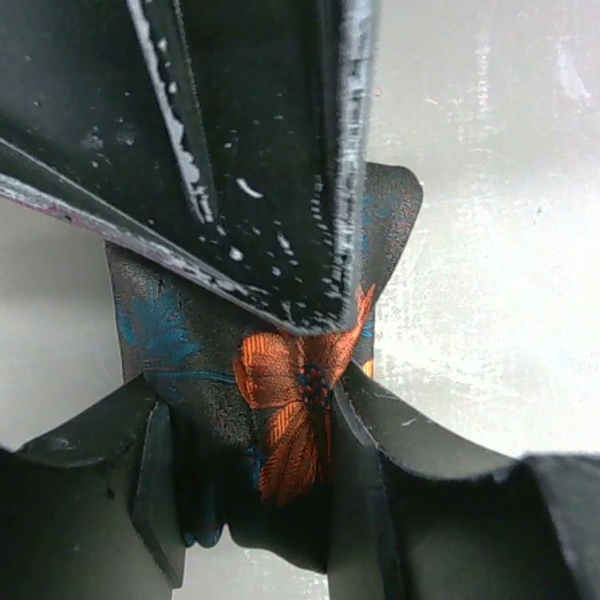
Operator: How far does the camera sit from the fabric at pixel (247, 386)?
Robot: It's roughly 10.5 centimeters from the lens.
